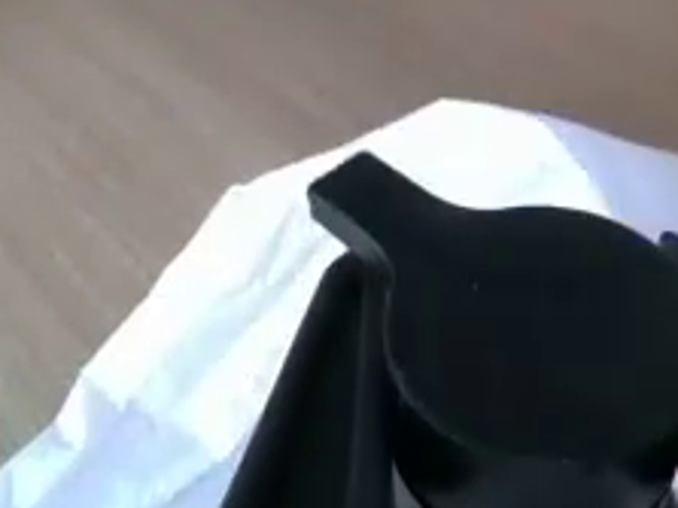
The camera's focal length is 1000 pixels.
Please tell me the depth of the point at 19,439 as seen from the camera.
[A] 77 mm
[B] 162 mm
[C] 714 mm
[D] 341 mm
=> [D]
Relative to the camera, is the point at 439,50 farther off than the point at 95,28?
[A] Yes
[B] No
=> [B]
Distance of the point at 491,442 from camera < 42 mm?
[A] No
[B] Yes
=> [A]
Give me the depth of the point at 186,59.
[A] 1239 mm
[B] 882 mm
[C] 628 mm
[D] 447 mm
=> [D]
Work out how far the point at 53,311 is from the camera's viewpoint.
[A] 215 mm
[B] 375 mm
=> [B]
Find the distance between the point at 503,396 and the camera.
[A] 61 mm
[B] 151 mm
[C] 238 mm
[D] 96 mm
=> [D]
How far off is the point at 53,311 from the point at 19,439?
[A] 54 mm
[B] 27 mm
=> [A]
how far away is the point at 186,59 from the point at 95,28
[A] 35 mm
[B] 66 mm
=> [B]
